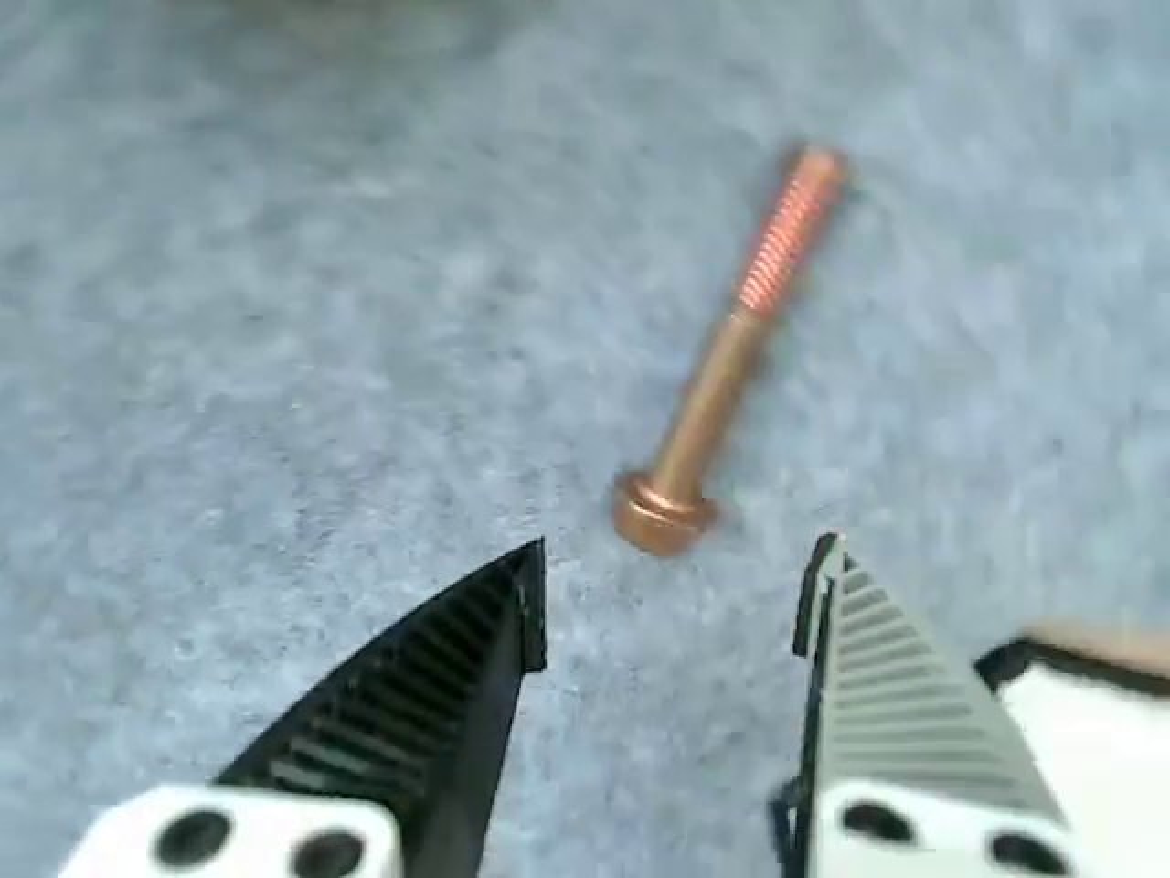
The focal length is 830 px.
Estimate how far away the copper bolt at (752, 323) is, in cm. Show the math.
True size ≈ 7.8 cm
Opposite edges: (641, 547), (838, 154)
Size in pixels = √((838 − 641)² + (547 − 154)²) = 440 px
Distance = focal length × true size / size in pixels = 830 × 7.8 / 440 = 14.7 cm
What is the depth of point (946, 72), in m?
0.127
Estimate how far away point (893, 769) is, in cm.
8.1
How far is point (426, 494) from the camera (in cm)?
15.7
